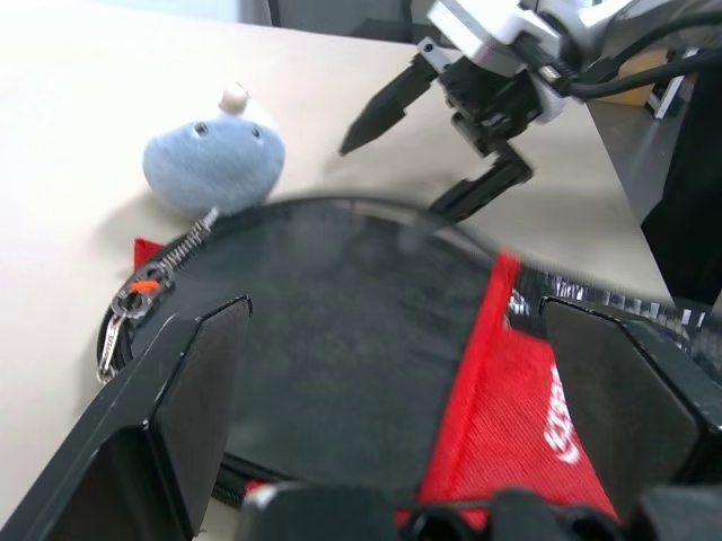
Depth check: is the point at (212, 175) in front of the point at (354, 463) from the camera's point of view? Answer yes or no.
=> no
What's nearer the camera in this picture, the point at (228, 104) or the point at (498, 448)? Reply in plain English.
=> I'd say the point at (498, 448).
Roughly how far is the point at (354, 463) from the point at (187, 136) in the actual scene? Reply in plain English.
=> approx 18.2 centimeters
How far does the camera sit from the point at (187, 136)? Reply in plain English.
=> Roughly 23.3 centimeters.
So how far away from us is the point at (489, 303) in this picture? Reply in plain English.
=> Close to 21.8 centimeters.
So how far away from us is the point at (600, 351) in this picture? Reply in plain English.
=> The point at (600, 351) sits about 8.1 centimeters away.
